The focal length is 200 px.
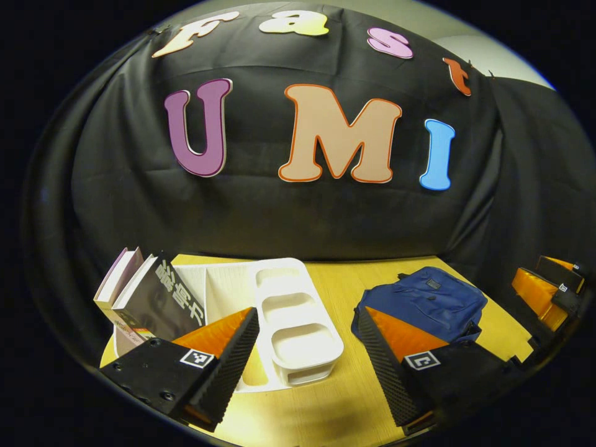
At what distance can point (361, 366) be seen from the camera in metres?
0.291

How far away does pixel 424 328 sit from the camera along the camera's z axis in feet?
1.004

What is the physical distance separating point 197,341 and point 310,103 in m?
0.525

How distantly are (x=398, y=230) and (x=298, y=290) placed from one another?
18.08 inches

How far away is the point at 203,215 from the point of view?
556mm

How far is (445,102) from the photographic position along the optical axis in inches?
15.42

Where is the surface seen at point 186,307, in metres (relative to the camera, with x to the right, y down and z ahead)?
(-0.205, 0.168, 0.289)

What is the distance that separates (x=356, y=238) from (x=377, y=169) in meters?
0.253

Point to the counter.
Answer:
(337, 403)

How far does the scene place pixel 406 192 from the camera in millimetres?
530

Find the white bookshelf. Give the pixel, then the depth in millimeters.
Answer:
(287,323), 247 millimeters

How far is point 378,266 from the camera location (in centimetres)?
65.4

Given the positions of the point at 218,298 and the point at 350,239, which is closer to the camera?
the point at 218,298

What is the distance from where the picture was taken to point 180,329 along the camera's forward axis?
0.235 meters

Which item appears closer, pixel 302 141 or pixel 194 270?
pixel 194 270

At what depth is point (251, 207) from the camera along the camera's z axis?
1.804 ft

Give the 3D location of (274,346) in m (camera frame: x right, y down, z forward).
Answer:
(-0.035, 0.188, 0.219)

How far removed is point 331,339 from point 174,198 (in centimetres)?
58.1

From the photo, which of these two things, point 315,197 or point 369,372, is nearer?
point 369,372
